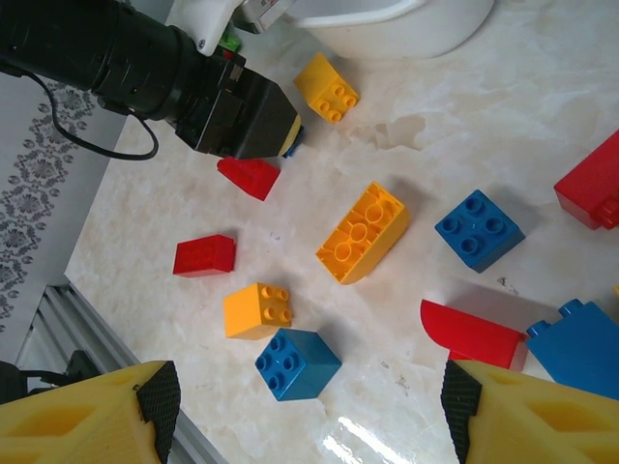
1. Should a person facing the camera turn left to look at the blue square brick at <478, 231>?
yes
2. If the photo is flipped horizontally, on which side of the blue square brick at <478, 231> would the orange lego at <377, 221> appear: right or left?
right
